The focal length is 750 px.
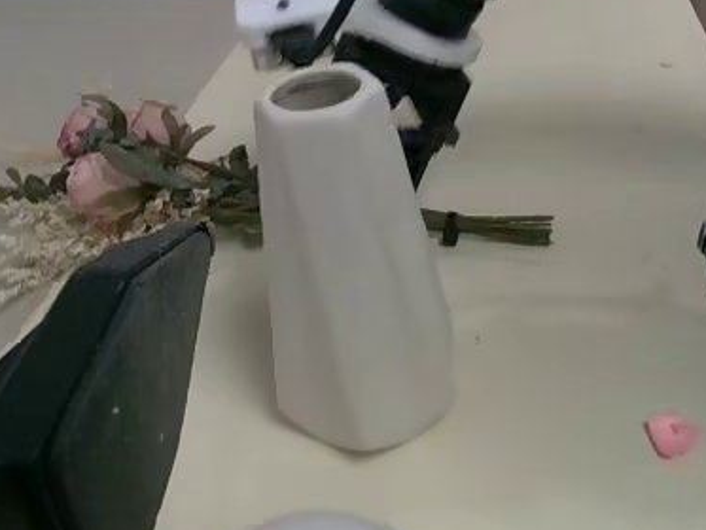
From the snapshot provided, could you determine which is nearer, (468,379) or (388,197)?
(388,197)

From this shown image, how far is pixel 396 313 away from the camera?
26.6cm

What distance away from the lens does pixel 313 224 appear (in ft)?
0.80

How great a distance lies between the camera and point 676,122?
0.45 metres

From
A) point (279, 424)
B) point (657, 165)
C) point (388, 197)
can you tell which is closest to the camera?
point (388, 197)

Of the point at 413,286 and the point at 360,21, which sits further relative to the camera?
the point at 360,21

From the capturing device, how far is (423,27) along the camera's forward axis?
0.35 meters

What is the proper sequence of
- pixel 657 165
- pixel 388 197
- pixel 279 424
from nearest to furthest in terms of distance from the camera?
pixel 388 197 → pixel 279 424 → pixel 657 165

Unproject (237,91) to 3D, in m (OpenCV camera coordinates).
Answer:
(-0.087, -0.132, 0.560)

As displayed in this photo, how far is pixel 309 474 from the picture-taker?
29.7cm

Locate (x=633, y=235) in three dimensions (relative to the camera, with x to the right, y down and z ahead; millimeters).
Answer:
(143, -15, 375)

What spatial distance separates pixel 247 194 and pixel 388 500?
17.8cm

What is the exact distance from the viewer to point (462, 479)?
0.28 m

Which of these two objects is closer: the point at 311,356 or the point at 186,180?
the point at 311,356

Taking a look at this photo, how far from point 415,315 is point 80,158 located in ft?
0.70

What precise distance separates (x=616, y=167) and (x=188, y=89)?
33.2 centimetres

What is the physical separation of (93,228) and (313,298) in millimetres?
195

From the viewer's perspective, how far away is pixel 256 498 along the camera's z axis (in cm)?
29.2

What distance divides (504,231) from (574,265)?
1.60 inches

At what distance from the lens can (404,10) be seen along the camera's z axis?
0.34m

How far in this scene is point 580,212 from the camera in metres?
0.40

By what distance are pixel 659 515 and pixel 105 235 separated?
29.5 centimetres

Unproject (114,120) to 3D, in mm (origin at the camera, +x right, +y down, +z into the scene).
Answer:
(-127, -78, 398)
